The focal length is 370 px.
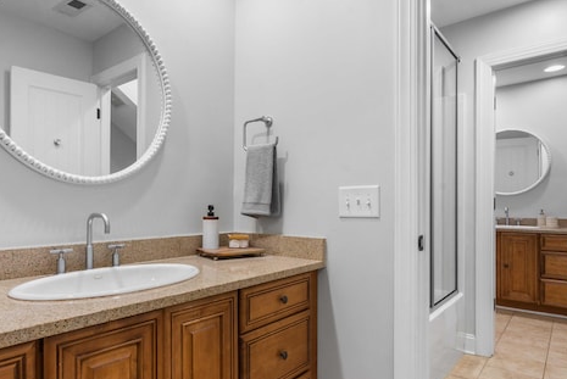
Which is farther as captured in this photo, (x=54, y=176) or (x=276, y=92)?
(x=276, y=92)

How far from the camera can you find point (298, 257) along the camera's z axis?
68.6 inches

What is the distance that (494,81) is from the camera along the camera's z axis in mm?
2940

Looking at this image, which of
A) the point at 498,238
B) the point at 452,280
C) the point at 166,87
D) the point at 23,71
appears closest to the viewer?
the point at 23,71

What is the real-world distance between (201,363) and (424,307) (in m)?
0.90

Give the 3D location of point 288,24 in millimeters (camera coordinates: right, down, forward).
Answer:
(15, -797, 1877)

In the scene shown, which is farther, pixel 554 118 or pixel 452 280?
pixel 554 118

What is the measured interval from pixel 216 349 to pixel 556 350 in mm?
2879

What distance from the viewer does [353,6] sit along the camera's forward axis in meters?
1.68

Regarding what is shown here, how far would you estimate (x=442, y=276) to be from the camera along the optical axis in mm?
2558

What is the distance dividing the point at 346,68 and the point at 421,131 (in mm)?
424

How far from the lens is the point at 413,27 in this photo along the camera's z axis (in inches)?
59.7

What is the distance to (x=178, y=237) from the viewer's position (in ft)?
5.65

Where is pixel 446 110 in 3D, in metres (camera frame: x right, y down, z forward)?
(1.12, -0.54, 2.76)

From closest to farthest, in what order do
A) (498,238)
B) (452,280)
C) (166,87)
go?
(166,87)
(452,280)
(498,238)

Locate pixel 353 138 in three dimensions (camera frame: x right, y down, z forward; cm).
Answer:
(29, -21, 164)

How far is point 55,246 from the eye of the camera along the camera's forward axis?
1281mm

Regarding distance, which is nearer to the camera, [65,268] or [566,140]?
[65,268]

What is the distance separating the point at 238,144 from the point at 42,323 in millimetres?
1443

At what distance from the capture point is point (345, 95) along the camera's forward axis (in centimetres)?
167

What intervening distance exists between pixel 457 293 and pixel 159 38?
2.53 m

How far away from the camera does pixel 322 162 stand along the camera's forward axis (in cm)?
172

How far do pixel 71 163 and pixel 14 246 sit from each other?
0.36 metres
